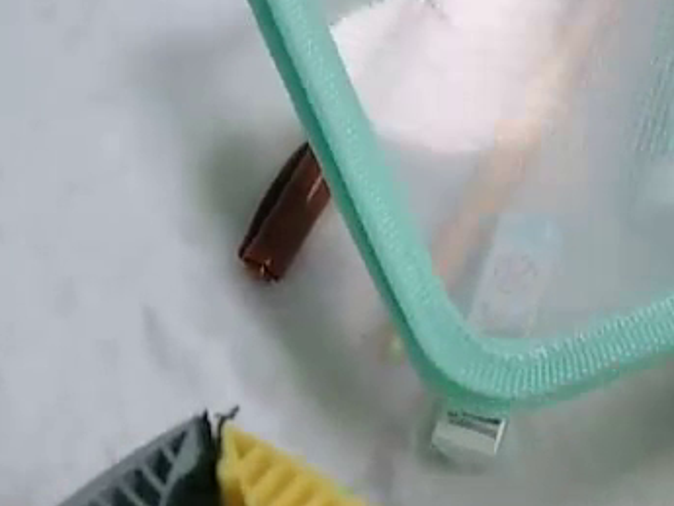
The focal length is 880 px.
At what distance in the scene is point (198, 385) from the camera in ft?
0.721

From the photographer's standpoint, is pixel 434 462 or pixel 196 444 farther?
pixel 434 462

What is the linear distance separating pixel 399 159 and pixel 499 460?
84mm

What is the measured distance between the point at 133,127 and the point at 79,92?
0.022 metres

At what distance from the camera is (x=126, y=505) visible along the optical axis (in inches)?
4.26

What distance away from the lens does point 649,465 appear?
20.4cm

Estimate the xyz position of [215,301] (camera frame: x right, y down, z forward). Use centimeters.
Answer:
(-3.2, 1.3, 22.9)

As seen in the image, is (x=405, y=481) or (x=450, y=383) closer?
(x=450, y=383)

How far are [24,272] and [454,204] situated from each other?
0.117 m

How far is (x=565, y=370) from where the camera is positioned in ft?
0.567

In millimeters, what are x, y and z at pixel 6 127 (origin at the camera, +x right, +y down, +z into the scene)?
(-96, -36, 255)

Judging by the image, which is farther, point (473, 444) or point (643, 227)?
point (643, 227)

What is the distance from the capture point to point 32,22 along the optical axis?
0.268 m

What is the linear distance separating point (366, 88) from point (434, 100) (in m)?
0.019

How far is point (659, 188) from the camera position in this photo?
23.1 centimetres

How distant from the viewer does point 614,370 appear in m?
0.174

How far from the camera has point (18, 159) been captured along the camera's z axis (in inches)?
9.85

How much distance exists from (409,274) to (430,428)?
0.166ft

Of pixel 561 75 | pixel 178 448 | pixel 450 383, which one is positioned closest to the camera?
pixel 178 448

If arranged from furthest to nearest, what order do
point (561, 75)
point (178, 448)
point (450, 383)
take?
1. point (561, 75)
2. point (450, 383)
3. point (178, 448)

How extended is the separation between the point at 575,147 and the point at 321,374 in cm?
9.0

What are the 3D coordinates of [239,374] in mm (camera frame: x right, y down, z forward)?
(-25, 31, 220)

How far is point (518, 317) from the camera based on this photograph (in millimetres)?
218
